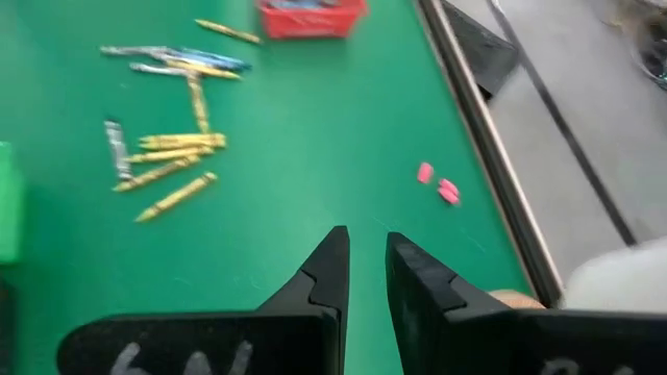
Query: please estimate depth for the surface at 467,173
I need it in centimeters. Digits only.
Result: 46.5
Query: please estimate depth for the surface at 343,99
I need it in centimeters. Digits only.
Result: 48.0
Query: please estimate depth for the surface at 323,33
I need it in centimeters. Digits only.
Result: 51.7
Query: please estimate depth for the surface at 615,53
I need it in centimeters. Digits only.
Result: 222.1
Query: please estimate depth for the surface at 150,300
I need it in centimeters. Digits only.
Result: 32.5
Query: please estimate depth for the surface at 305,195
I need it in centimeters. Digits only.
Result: 40.5
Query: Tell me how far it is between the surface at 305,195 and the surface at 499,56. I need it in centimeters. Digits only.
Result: 90.4
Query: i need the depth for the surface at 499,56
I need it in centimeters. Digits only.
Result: 102.2
